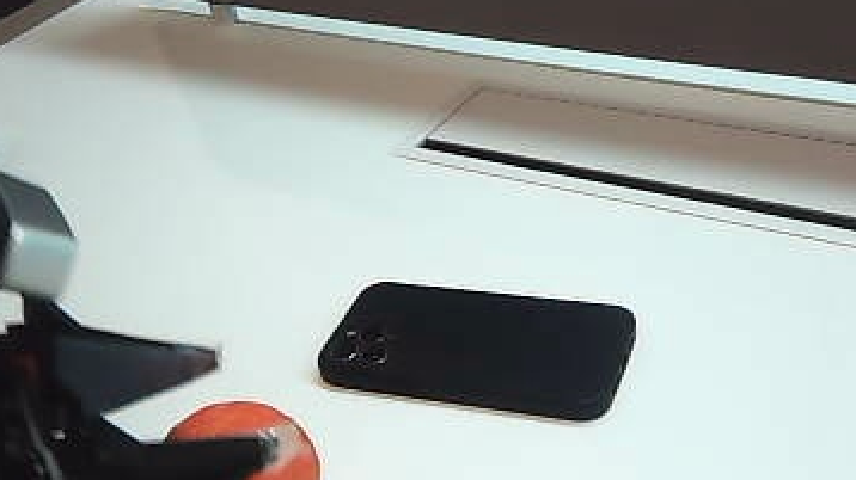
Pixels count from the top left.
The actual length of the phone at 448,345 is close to 16.6 centimetres.
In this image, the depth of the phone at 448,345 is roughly 58.7 centimetres.
